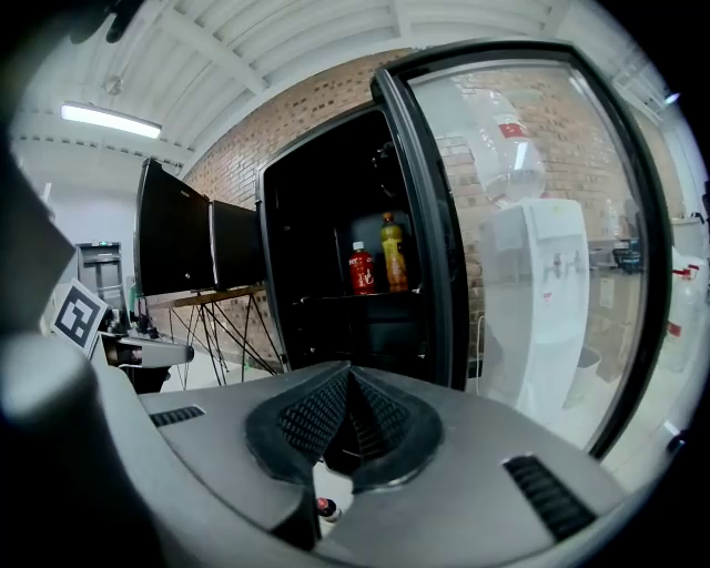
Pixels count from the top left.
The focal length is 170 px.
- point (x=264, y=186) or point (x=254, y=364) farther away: point (x=254, y=364)
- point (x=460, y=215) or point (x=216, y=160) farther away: point (x=216, y=160)
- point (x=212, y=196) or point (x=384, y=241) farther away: point (x=212, y=196)
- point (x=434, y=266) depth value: 17 cm
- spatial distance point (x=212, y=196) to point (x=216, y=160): 42 cm
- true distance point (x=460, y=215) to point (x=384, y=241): 56 cm
